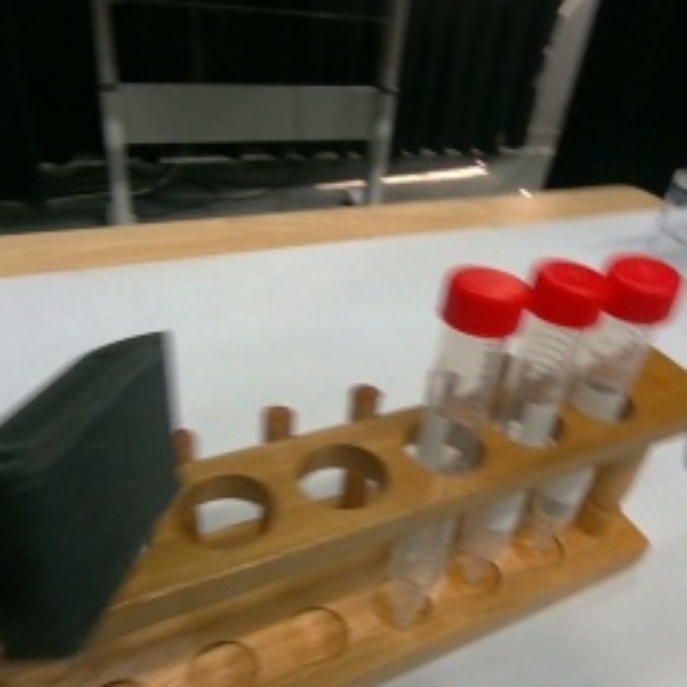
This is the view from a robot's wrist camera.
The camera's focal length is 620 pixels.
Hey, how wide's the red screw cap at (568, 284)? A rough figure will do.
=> Looks like 2 centimeters.
